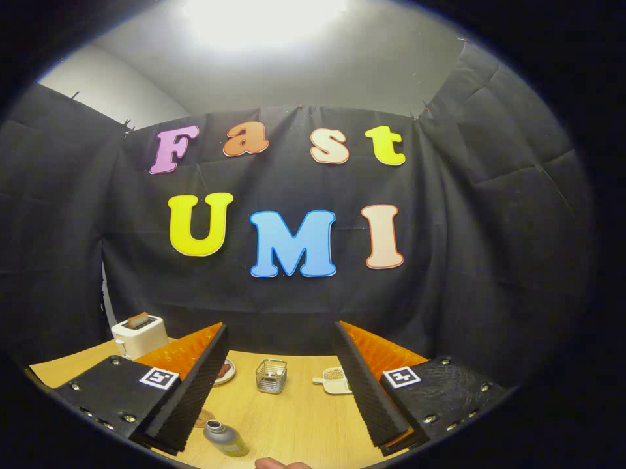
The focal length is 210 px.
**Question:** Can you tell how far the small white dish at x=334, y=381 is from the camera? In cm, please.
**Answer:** 48.7

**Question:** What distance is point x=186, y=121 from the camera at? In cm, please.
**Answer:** 88.4

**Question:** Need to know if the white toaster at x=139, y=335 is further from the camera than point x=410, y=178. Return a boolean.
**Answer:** false

